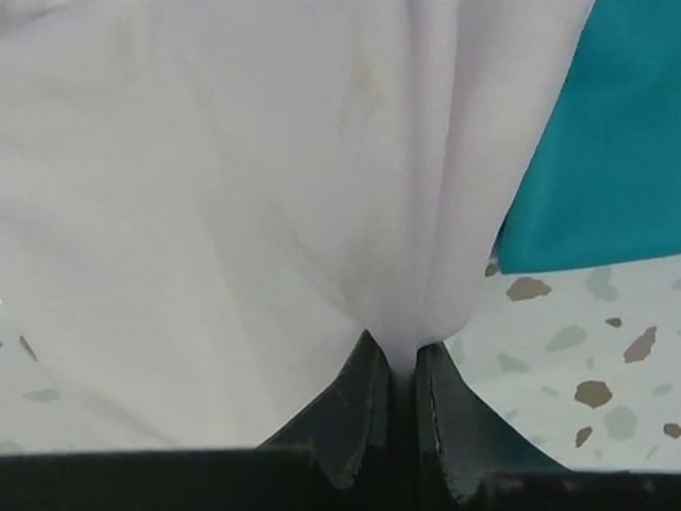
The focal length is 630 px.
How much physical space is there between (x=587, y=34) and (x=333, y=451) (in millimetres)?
200

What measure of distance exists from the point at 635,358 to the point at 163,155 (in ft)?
0.787

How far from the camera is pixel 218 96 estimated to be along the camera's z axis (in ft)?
0.712

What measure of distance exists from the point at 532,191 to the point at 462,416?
0.173 meters

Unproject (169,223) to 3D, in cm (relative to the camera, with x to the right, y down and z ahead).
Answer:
(-6.2, -1.2, 23.9)

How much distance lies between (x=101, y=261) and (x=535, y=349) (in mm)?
195

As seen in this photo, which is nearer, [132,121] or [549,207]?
[132,121]

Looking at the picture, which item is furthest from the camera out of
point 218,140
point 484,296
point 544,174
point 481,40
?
point 484,296

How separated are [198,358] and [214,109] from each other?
9.8 cm

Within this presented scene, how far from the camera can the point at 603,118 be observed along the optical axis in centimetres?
23.6

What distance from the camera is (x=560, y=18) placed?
0.198 m

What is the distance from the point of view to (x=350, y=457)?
75 mm

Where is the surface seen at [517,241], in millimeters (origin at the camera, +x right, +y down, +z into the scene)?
(74, -6, 255)

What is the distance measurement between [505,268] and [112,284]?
0.159 meters

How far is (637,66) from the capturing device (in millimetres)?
227

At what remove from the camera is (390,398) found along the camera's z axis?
107 mm

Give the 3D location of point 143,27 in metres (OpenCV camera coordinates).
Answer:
(-0.064, -0.075, 0.215)

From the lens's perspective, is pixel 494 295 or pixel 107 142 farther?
pixel 494 295

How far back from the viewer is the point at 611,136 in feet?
0.781

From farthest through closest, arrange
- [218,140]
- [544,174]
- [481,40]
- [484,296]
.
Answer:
[484,296], [544,174], [218,140], [481,40]

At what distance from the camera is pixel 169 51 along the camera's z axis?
0.216 meters

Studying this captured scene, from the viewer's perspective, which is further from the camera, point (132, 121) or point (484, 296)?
point (484, 296)

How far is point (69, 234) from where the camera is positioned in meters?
0.242
